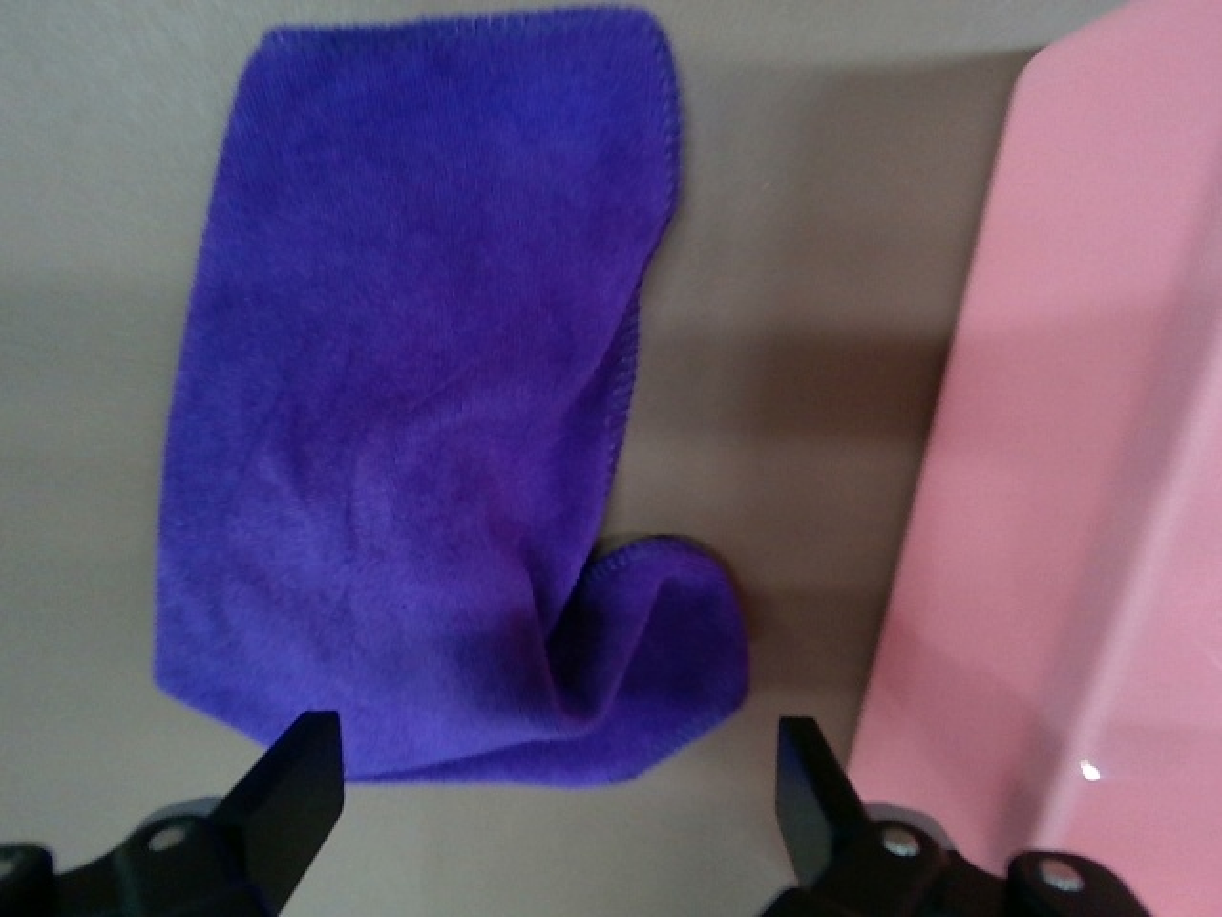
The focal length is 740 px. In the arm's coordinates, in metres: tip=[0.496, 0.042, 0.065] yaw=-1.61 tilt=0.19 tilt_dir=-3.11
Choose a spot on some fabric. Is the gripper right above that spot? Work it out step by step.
Fabric: at (443, 199)
Where the gripper would land: (574, 599)
Gap right in the image ~ -0.031 m
Gap up in the image ~ 0.113 m
Image right, in the arm's axes = (cos(yaw), sin(yaw)) = (cos(-1.61), sin(-1.61)) = (-0.039, -0.999)
Image up, in the arm's axes = (-sin(yaw), cos(yaw)) = (0.999, -0.039)
Move = gap right * image right + gap up * image up = -0.031 * (-0.039, -0.999) + 0.113 * (0.999, -0.039) = (0.114, 0.027) m
Target = tip + move = (0.496, 0.042) + (0.114, 0.027) = (0.610, 0.069) m
Distance to move = sqrt(0.114**2 + 0.027**2) = 0.117 m
Lined up (within 0.02 m)? 0.117 >= 0.02, so no
